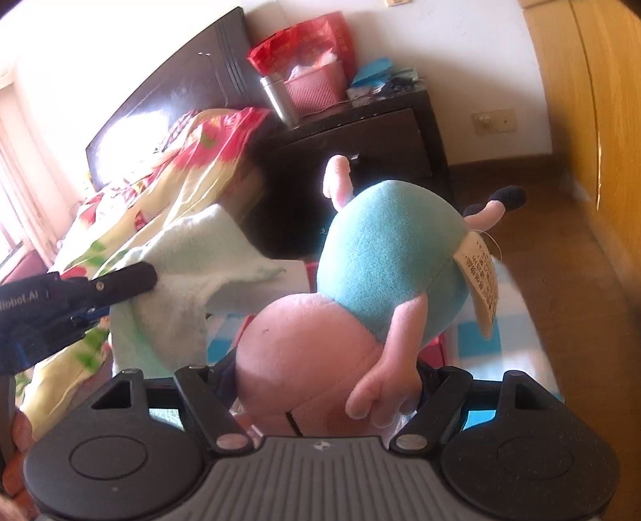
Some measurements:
> Estimate the distance from the camera to the point at 523,72.
[A] 128 centimetres
[B] 213 centimetres
[C] 46 centimetres
[D] 77 centimetres
[D]
> Estimate how far from the lens the point at 200,387 is.
[A] 7 centimetres
[B] 11 centimetres
[A]
> Relative to the camera, is the point at 228,116 farther off than the point at 389,268?
[A] No
[B] Yes
[B]
